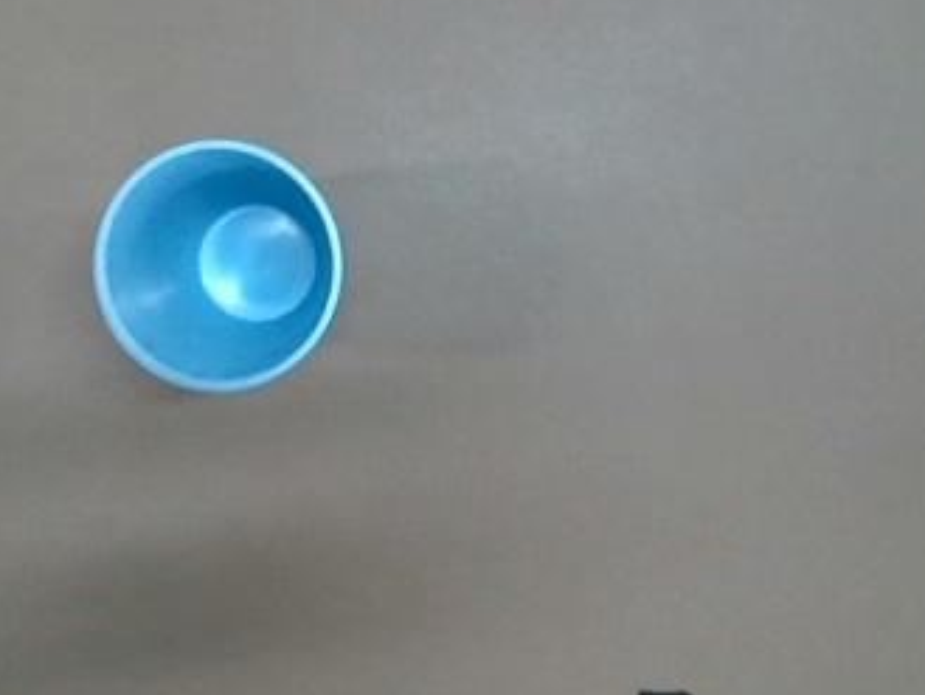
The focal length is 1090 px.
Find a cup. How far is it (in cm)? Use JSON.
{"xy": [217, 243], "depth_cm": 44.5}
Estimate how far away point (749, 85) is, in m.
0.436
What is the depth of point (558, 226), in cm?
44.0
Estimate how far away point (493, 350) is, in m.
0.443
